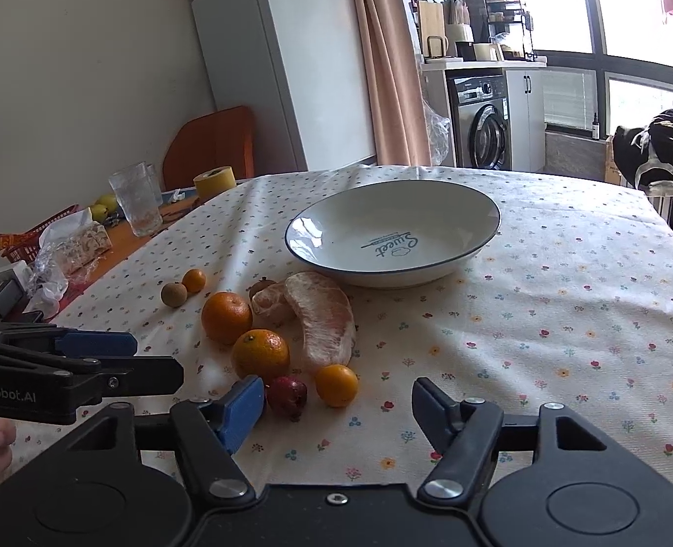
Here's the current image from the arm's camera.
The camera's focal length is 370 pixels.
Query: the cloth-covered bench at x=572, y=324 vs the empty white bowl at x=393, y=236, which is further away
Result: The empty white bowl.
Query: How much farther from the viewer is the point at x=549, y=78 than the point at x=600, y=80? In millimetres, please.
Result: Roughly 327 millimeters.
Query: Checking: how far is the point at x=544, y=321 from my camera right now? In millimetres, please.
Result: Roughly 237 millimeters.
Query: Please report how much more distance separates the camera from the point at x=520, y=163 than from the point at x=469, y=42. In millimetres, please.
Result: Roughly 320 millimeters.
